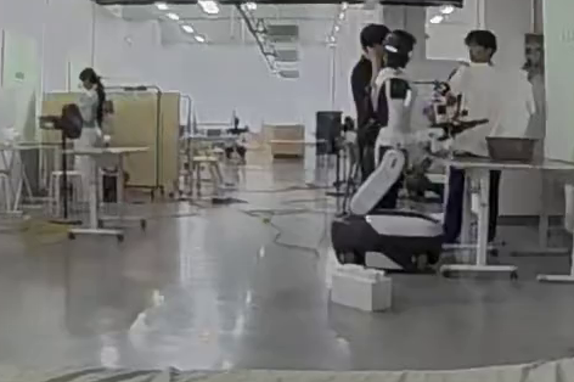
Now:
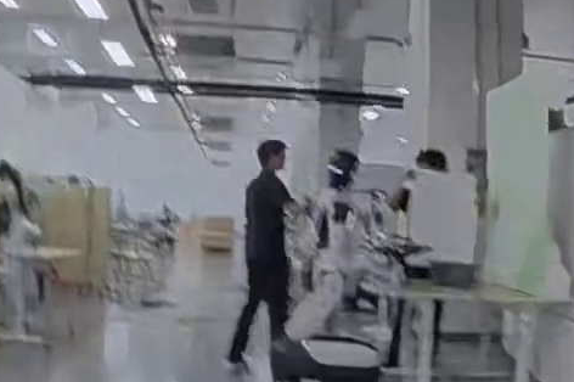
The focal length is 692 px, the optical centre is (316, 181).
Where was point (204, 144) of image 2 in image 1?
[270, 54]
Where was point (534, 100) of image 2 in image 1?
out of view
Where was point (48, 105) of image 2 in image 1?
[113, 22]
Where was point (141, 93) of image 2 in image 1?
[205, 4]
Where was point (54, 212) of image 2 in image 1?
[123, 118]
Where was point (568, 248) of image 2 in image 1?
out of view
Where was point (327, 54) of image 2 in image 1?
out of view
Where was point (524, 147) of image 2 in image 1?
out of view
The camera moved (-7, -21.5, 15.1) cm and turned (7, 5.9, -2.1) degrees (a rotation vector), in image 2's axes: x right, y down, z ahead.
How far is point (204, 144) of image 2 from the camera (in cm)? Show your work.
In image 1: (270, 54)
Lens distortion: small
Without the rotation = (270, 54) rotated by (-7, -5.9, 2.1) degrees = (202, 136)
Disparity in y = 136 - 144 = -8 px, too small to triangulate
Estimated depth: about 765.4 cm
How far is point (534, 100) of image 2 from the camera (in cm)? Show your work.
In image 1: out of view, so can't triangulate
Estimated depth: about 435.0 cm
